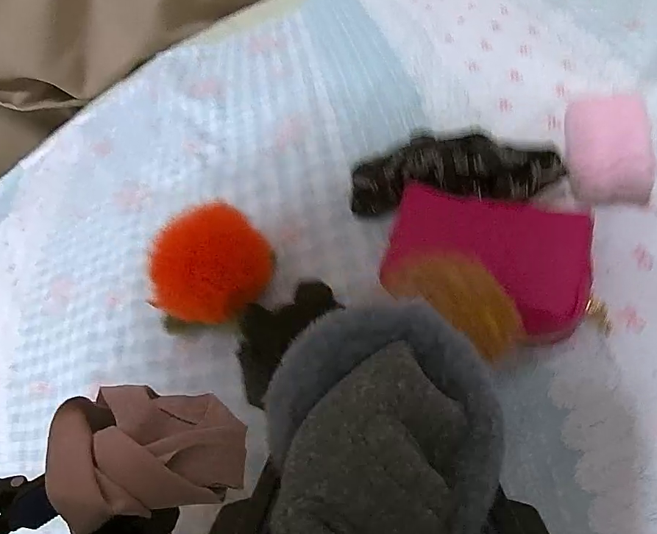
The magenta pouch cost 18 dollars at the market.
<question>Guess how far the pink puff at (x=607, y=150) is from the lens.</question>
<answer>19.8 cm</answer>
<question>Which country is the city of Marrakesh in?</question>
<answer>Marrakesh is in Morocco.</answer>
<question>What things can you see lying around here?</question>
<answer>There is an orange fluffy pompom, a magenta pouch, a pale pink puff, a dark scrunched fabric item, a twisted dusty-pink cloth and a soft grey item, all on a patterned cloth.</answer>
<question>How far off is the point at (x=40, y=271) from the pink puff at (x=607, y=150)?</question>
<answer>48.7 cm</answer>
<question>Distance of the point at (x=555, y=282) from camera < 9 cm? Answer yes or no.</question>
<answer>No</answer>
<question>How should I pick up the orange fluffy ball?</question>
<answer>Grip it gently around its middle, since it looks soft and would squash easily.</answer>
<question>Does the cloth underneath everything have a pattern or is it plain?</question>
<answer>It is patterned, with pale blue checks and small pink motifs.</answer>
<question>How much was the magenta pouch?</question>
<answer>The magenta pouch cost 18 dollars.</answer>
